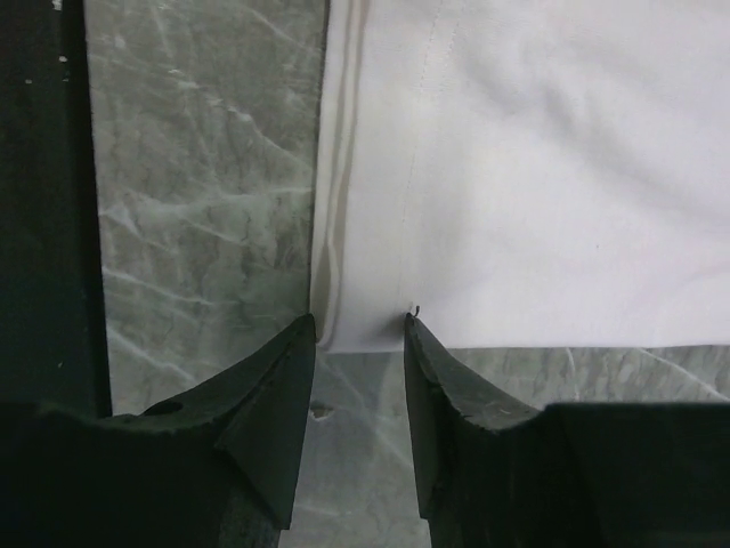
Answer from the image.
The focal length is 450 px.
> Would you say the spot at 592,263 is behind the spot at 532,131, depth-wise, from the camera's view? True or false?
true
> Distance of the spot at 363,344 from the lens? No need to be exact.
around 0.16 meters
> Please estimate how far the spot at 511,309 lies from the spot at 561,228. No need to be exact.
around 0.03 meters
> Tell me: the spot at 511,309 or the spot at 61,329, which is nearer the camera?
the spot at 61,329
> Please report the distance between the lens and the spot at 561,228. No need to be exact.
around 0.16 meters
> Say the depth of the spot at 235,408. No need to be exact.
around 0.08 meters
